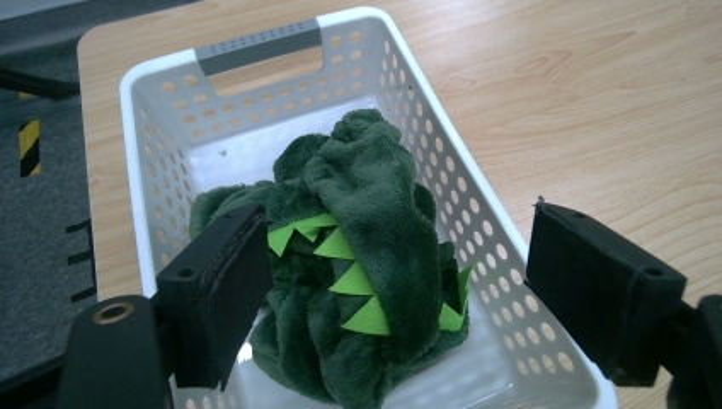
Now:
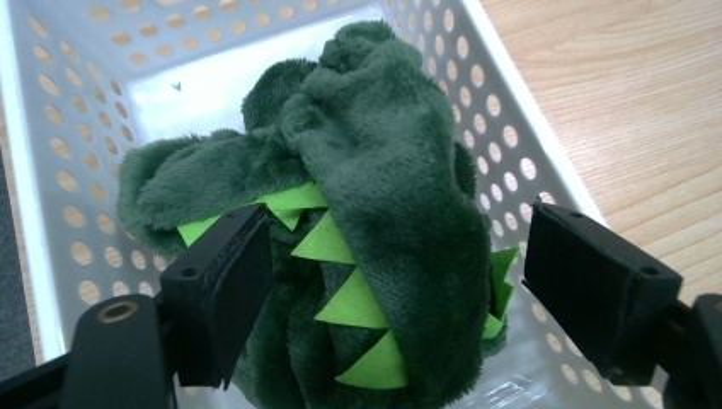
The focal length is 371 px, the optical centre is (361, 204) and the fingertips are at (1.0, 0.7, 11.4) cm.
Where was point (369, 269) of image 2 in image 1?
[363, 257]
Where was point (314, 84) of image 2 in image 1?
[327, 150]
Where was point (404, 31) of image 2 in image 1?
[392, 114]
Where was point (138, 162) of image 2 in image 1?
[206, 201]
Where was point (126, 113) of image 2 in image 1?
[186, 171]
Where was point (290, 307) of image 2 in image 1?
[308, 299]
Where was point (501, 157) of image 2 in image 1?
[458, 200]
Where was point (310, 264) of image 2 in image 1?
[323, 270]
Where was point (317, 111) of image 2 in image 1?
[329, 168]
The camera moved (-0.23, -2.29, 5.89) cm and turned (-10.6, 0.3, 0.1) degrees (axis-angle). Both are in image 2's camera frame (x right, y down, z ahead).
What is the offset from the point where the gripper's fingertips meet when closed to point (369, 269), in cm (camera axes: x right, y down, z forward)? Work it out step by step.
Match in image 1: (363, 257)
Lens distortion: small
Corrected for the turn = (363, 257) rotated by (10.6, -0.3, -0.1) degrees = (361, 188)
Disparity in y = 188 − 269 = -81 px
Pixels from centre = 188 − 204 = -16 px
Depth = (focal length × move down − pixels from centre × move ahead) ÷ disparity = (371 × (-2.29) − (-16) × 5.89) ÷ (-81) = (-849.59 − (-94.24)) ÷ (-81) = -755.35 ÷ (-81) = 9.3 cm
Right of the camera = (x − centre x) × depth ÷ focal length = (369 − 361) × 9.3 ÷ 371 = 0.2 cm
Down from the camera = (y − centre y) × depth ÷ focal length = (269 − 204) × 9.3 ÷ 371 = 1.6 cm
Offset = (right, down, depth) − fingertips = (0.2, 1.6, 9.3) − (1.0, 0.7, 11.4) = (-0.8, 0.9, -2.1) cm
Is that point where the fingertips would close? yes
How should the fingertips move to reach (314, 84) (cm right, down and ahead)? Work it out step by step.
Match in image 1: (327, 150)
Lens distortion: small
Corrected for the turn = (327, 150) rotated by (10.6, -0.3, -0.1) degrees = (323, 77)
Disparity in x = 323 − 314 = 9 px, too small to triangulate
Estimated depth ≈ 14.0 cm
Right of the camera = (x − centre x) × depth ÷ focal length = (314 − 361) × 14.0 ÷ 371 = -1.8 cm
Down from the camera = (y − centre y) × depth ÷ focal length = (84 − 204) × 14.0 ÷ 371 = -4.5 cm
Offset = (right, down, depth) − fingertips = (-1.8, -4.5, 14.0) − (1.0, 0.7, 11.4) = (-2.8, -5.2, 2.6) cm
Is that point where the fingertips would close? no
